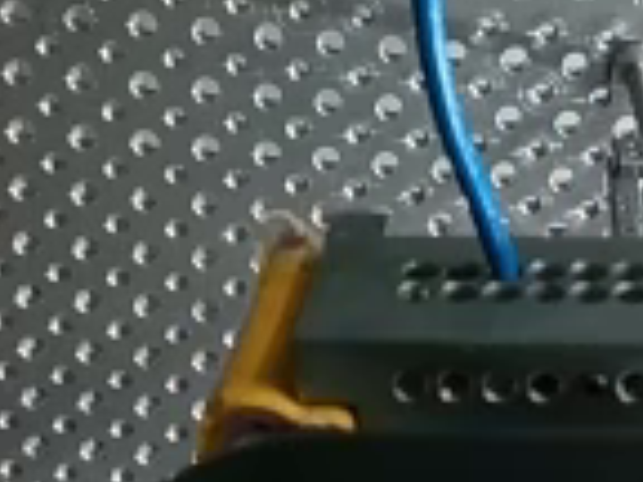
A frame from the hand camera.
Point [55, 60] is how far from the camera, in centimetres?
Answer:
Close to 45.3 centimetres.
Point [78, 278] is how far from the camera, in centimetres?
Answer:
Close to 48.3 centimetres.
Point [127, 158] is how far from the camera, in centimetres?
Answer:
Close to 46.3 centimetres.
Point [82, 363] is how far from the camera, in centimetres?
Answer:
Close to 49.6 centimetres.
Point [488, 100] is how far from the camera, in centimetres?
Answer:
Close to 43.8 centimetres.
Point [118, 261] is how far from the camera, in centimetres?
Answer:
Close to 47.8 centimetres.
